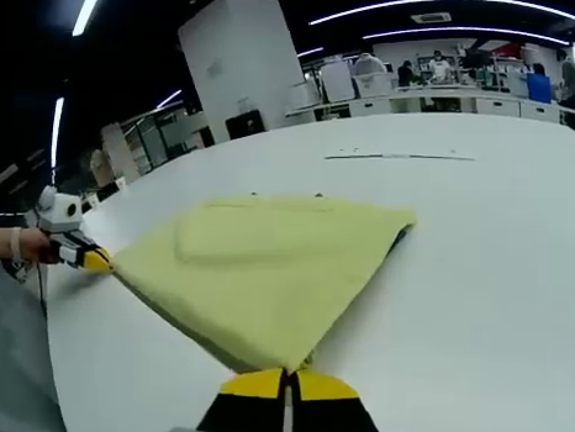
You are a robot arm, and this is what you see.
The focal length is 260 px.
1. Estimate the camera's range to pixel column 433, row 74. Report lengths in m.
I'd estimate 4.318 m.
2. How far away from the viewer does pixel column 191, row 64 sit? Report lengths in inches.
112.3 in, roughly.
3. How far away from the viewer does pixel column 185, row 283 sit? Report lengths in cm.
It's roughly 22.4 cm from the lens.
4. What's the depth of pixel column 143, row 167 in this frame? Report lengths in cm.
Around 558.6 cm.
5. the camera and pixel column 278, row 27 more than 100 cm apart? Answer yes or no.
Yes
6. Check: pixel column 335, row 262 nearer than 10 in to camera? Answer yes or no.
Yes
